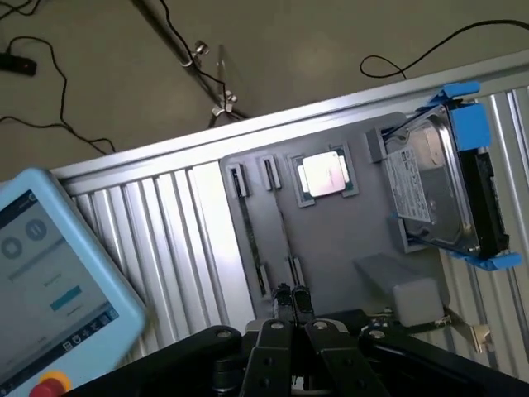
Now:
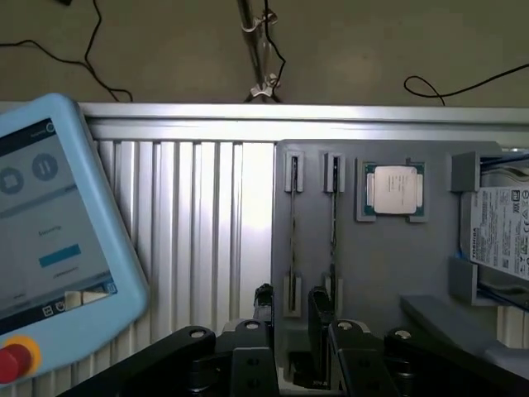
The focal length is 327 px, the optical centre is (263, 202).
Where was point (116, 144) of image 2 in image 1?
[91, 195]
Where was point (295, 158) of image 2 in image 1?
[233, 170]
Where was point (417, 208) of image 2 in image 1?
[346, 183]
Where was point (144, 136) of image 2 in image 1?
[111, 183]
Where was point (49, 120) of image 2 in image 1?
[29, 191]
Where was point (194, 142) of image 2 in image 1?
[153, 177]
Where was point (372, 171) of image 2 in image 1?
[301, 163]
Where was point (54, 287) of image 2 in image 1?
[67, 325]
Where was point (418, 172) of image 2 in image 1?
[339, 154]
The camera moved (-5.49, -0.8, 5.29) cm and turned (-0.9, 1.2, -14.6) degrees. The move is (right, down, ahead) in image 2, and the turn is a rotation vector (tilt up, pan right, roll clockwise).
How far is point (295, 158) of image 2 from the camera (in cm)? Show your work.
Match in image 1: (233, 170)
Lens distortion: small
Corrected for the turn = (233, 170) rotated by (0.9, -1.2, 14.6) degrees = (236, 157)
Shift in x = 236 - 295 = -59 px
Pixels from centre = 236 - 263 = -27 px
Depth = (focal length × move right - pixels from centre × move ahead) / shift = (327 × (-5.49) - (-27) × 5.29) / (-59) = (-1795.23 - (-142.83)) / (-59) = -1652.4 / (-59) = 28.0 cm
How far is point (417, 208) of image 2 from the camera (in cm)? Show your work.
Match in image 1: (346, 183)
Lens distortion: small
Corrected for the turn = (346, 183) rotated by (0.9, -1.2, 14.6) degrees = (342, 199)
Shift in x = 342 - 417 = -75 px
Pixels from centre = 342 - 263 = 79 px
Depth = (focal length × move right - pixels from centre × move ahead) / shift = (327 × (-5.49) - 79 × 5.29) / (-75) = (-1795.23 - 417.91) / (-75) = -2213.14 / (-75) = 29.5 cm
